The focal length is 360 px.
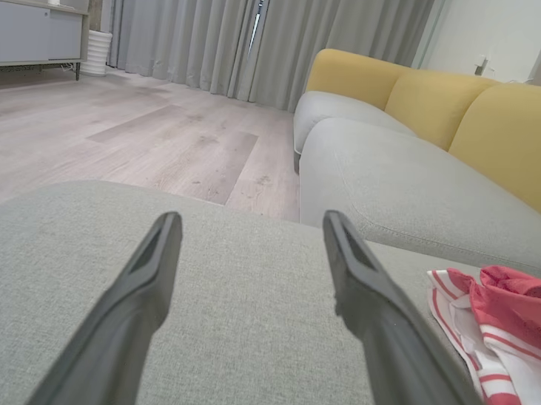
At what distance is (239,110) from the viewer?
311.4 centimetres

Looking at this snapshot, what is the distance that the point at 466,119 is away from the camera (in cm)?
156.0

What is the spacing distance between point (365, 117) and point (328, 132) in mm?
611

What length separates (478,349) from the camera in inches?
10.90

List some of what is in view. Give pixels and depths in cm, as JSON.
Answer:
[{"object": "garment", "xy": [515, 332], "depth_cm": 27.1}]

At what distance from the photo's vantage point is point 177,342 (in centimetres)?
23.7

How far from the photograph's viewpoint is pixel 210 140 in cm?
204.9

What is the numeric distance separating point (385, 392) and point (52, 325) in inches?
9.07

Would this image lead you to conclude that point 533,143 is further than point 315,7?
No

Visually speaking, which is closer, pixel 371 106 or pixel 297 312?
pixel 297 312

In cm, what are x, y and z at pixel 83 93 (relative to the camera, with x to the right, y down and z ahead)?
(-125.5, -73.3, 232.1)

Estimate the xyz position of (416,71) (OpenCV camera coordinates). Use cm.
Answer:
(98.3, -89.2, 246.9)

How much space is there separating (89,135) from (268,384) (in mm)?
1683

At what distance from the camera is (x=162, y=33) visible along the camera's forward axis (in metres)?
3.485

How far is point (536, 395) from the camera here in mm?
242

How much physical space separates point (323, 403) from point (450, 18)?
10.832ft

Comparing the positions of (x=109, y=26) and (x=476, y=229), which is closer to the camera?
(x=476, y=229)

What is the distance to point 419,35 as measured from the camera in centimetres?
341.3
